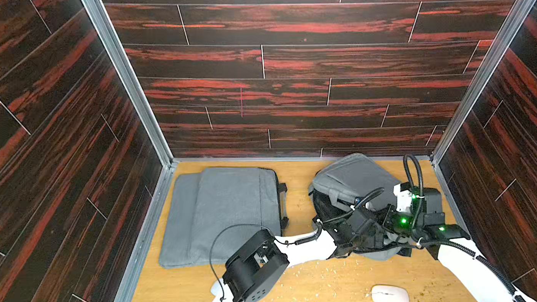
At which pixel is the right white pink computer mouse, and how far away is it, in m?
(392, 295), 0.839 m
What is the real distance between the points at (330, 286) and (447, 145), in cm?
77.6
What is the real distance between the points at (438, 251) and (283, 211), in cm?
55.7
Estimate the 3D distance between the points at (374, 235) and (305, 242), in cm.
30.8
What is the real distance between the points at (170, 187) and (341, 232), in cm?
73.1
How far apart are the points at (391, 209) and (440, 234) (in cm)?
16.3
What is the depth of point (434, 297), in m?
0.86
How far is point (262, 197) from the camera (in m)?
1.03
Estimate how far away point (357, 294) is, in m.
0.87
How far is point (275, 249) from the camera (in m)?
0.57
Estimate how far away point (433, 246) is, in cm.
60.1
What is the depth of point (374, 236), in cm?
82.3
